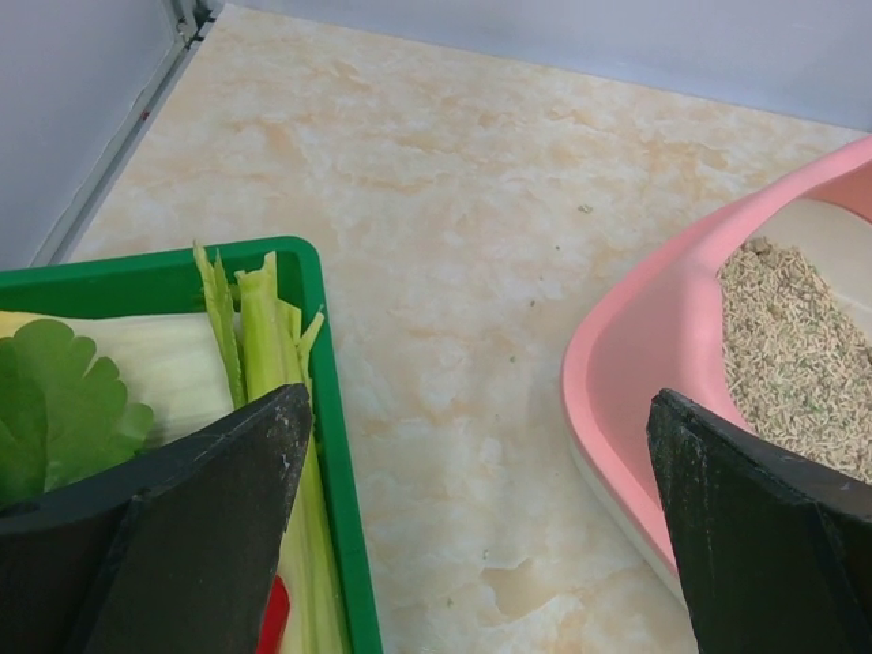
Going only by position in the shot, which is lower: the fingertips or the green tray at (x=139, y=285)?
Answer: the fingertips
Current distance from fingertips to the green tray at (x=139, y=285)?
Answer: 26.6 cm
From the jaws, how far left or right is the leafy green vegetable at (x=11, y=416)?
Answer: left by 17.9 cm
